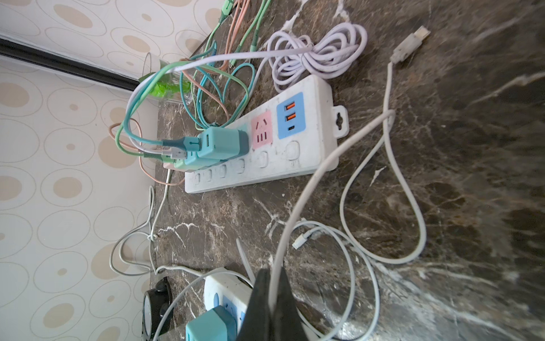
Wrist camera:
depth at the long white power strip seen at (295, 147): 172 millimeters
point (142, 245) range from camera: 679 millimeters
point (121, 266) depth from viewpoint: 635 millimeters
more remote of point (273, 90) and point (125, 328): Point (125, 328)
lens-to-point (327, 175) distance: 182 millimeters
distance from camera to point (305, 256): 195 millimeters
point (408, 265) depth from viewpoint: 133 millimeters
